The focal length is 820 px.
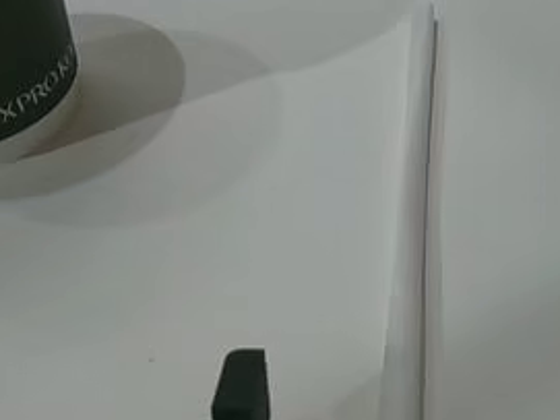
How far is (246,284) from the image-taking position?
0.743ft

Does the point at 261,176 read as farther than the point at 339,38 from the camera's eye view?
No

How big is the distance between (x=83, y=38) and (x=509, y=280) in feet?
0.600

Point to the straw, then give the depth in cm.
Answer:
(416, 259), 22.4 cm

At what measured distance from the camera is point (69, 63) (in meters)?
0.266

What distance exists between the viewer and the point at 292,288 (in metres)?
0.224

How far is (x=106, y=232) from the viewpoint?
0.245 metres

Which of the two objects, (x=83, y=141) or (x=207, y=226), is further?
(x=83, y=141)

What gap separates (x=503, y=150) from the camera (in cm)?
24.8

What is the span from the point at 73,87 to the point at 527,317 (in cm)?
16.3

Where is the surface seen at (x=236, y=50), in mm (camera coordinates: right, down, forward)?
(-15, -57, 294)

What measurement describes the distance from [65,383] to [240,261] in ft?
0.181

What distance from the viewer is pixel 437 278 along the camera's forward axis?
0.722 feet

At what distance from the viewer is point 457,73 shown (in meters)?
0.274

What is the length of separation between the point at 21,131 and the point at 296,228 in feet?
0.298

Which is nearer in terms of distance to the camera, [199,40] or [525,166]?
[525,166]

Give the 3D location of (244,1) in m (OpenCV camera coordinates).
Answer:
(-0.013, -0.080, 0.314)

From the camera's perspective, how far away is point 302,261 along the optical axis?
0.753 feet
